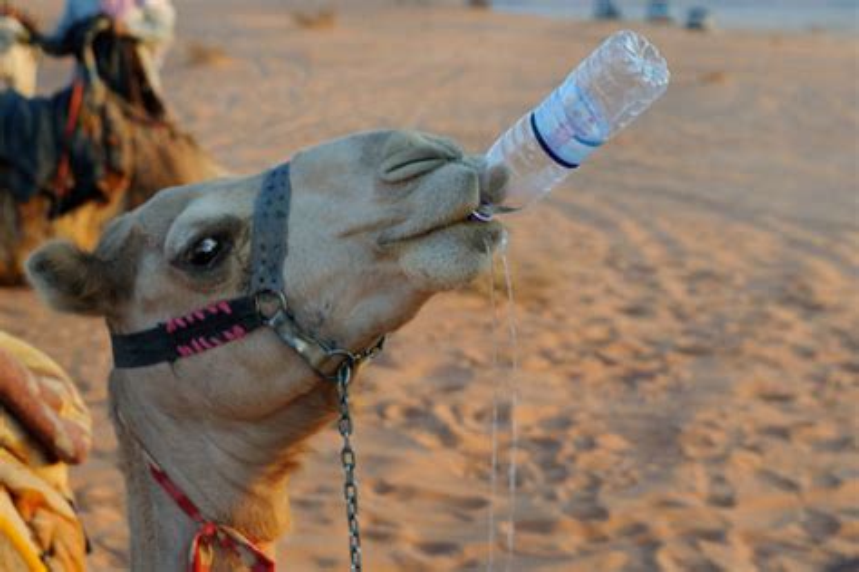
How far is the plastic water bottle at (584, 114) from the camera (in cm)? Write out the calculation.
Edges: (473, 214), (657, 49)
Physical span ≈ 37.8 cm
Span in the image = sqrt((657 - 473)^2 + (214 - 49)^2) = 247 px
Focal length ≈ 1270 px
Distance = focal length * physical span / span in the image = 1270 * 37.8 / 247 = 194.4 cm
